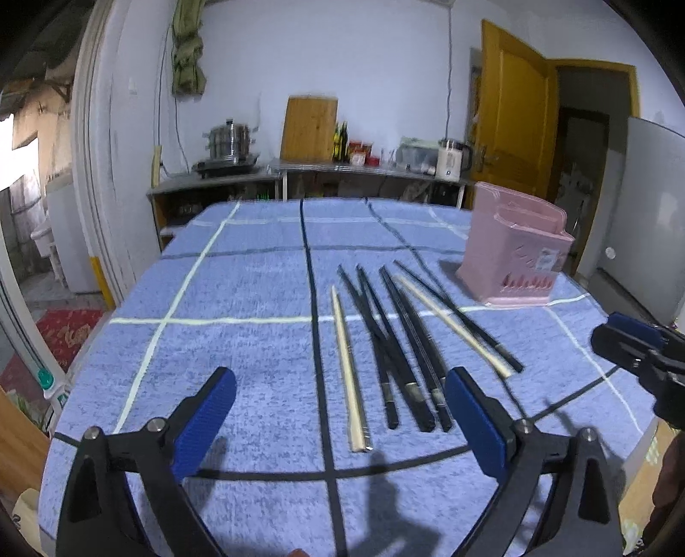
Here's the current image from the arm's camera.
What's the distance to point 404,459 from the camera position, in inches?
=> It's roughly 5.8 in from the lens.
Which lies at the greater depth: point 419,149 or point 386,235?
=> Point 419,149 is the more distant one.
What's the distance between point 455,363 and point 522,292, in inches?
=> The distance is about 7.1 in.
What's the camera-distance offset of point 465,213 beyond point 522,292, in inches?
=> Point 465,213 is 14.7 in farther back.
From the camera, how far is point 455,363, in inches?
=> I'd say 8.6 in.
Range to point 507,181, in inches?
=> 56.1 in, roughly.
